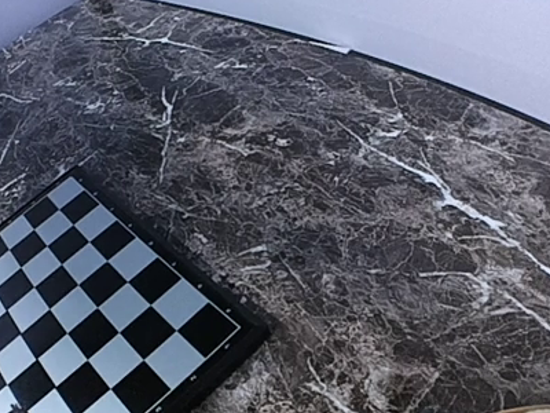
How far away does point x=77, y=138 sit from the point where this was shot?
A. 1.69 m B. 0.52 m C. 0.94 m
B
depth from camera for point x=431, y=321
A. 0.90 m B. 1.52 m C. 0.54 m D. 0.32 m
D
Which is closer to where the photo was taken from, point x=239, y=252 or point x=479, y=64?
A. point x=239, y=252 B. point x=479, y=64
A
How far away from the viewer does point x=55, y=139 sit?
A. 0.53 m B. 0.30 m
A
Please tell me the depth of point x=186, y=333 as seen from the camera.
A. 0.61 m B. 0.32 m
B
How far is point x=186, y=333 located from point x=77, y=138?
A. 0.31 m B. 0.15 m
A
